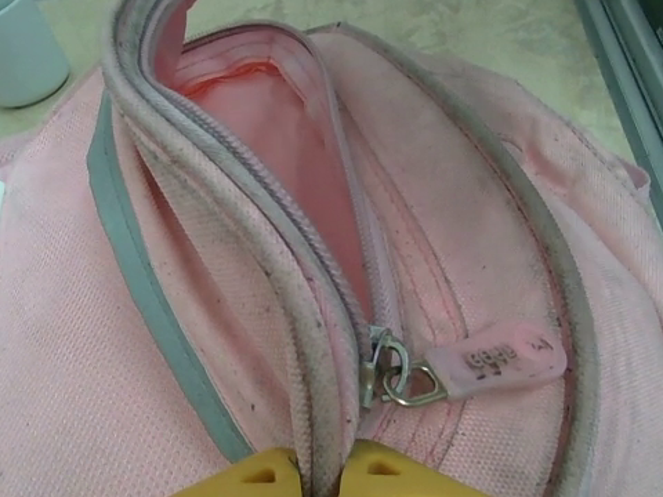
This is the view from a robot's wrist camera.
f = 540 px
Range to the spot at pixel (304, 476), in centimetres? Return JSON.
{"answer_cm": 7.6}
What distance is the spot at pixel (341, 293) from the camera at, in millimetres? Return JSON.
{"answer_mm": 94}
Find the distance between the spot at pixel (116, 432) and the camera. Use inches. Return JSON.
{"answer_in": 5.0}
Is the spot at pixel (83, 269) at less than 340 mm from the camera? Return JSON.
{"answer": true}
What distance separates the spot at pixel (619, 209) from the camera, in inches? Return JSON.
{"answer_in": 6.6}
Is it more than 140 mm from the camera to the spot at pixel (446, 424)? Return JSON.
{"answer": false}
